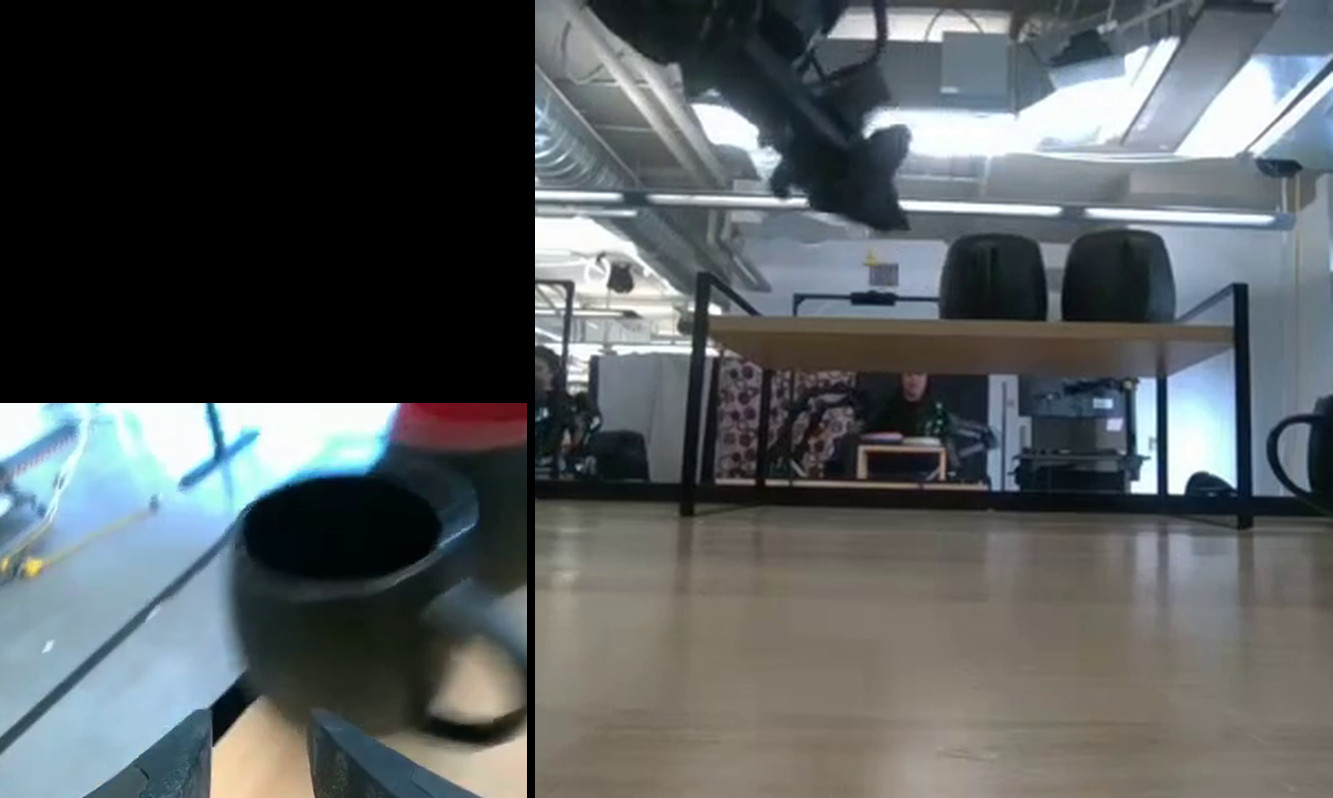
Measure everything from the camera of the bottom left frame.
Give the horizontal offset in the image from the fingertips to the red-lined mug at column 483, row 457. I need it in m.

0.105m to the right

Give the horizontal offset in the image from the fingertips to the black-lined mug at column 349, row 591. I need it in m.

0.032m to the right

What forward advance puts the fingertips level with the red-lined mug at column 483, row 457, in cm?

10.9cm

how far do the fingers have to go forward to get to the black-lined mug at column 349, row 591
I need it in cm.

4.2cm

